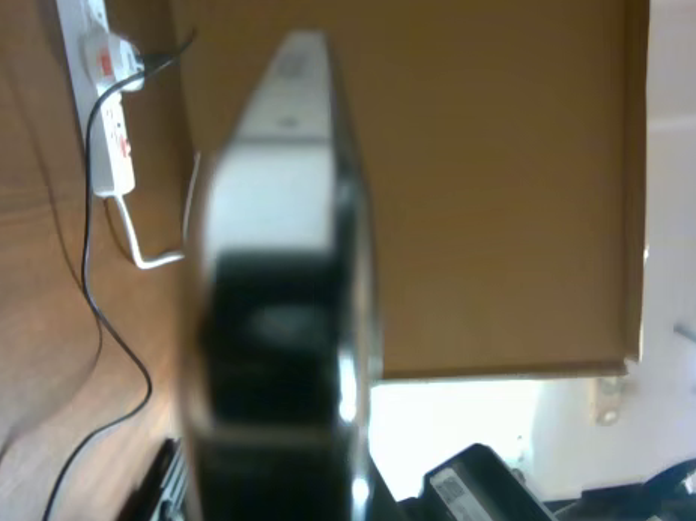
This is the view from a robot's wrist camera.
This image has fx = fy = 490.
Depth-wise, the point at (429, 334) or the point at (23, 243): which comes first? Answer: the point at (23, 243)
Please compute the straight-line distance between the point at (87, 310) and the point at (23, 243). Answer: 10.6 centimeters
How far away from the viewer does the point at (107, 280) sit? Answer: 49.2 centimeters
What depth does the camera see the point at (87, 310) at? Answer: 44.5 centimeters
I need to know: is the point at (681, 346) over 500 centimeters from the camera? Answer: no
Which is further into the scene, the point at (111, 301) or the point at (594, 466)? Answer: the point at (594, 466)
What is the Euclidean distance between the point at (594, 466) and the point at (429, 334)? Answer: 188.0 centimeters
